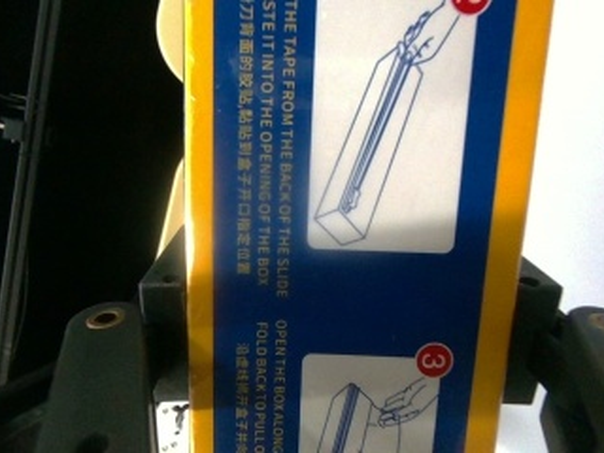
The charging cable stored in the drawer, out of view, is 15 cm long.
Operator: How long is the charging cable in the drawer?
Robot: The charging cable in the drawer is 15 cm long.
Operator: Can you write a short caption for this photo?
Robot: A blue box with yellow-orange edges and step-by-step illustrated instructions sits between two black gripper fingers.
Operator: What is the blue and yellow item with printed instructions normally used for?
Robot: It is packaging used to hold and protect the product inside.
Operator: Of point (123, 19) and the box located at (361, 178), which one is farther from the camera? Answer in a sentence.
Robot: The more distant is point (123, 19).
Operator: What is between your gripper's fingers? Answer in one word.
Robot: Box
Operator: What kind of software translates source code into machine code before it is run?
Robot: A compiler
